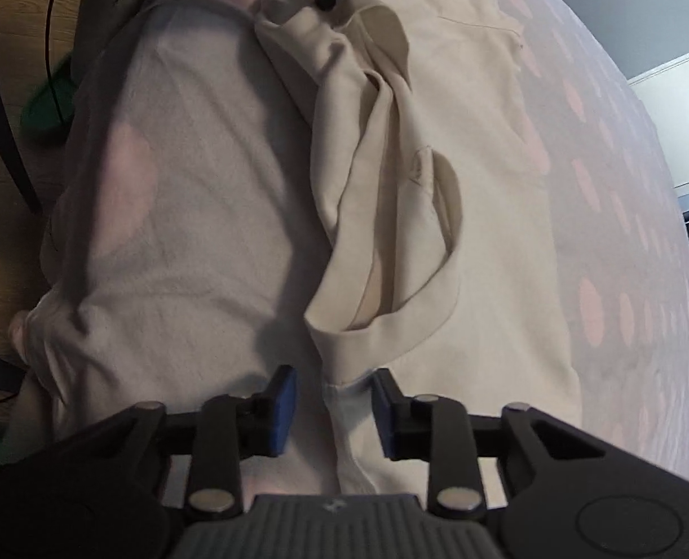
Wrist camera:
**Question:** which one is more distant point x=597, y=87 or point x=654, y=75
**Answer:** point x=654, y=75

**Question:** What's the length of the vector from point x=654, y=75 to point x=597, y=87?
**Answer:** 2.185 meters

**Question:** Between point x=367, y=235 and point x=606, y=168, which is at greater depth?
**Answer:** point x=606, y=168

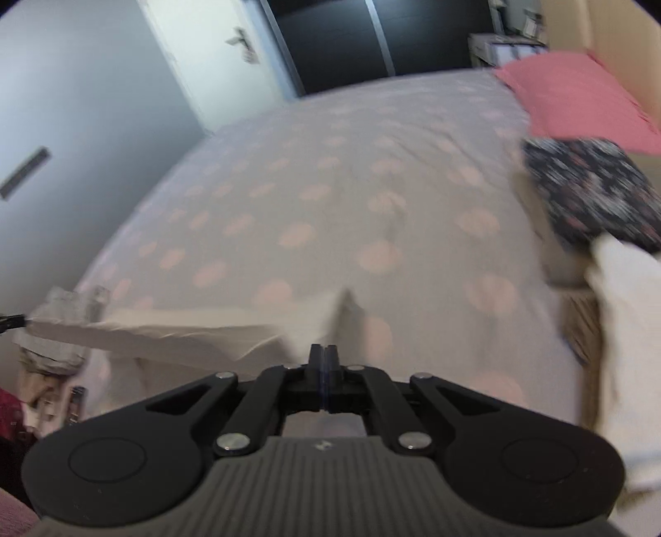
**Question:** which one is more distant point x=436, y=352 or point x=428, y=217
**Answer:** point x=428, y=217

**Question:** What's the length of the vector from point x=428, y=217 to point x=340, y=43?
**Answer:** 2.179 meters

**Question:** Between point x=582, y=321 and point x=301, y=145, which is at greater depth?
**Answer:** point x=301, y=145

